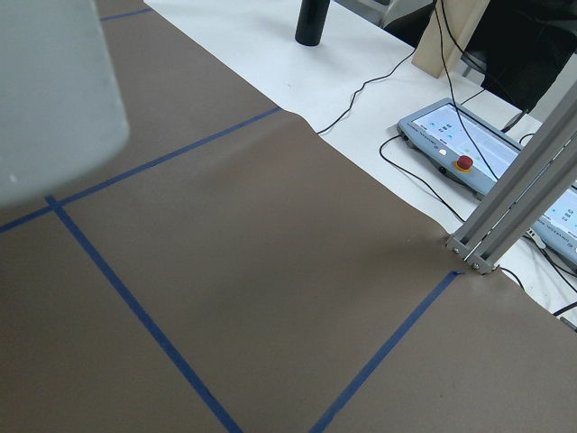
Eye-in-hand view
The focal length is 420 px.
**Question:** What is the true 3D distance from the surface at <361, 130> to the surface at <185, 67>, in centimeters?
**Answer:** about 39.4 centimeters

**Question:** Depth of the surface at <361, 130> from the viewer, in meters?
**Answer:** about 0.928 meters

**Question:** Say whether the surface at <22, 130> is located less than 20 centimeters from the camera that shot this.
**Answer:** yes

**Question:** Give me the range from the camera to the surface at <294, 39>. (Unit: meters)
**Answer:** about 1.149 meters

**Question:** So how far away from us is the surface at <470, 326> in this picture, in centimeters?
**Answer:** about 51.6 centimeters

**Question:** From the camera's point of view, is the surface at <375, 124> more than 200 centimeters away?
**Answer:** no

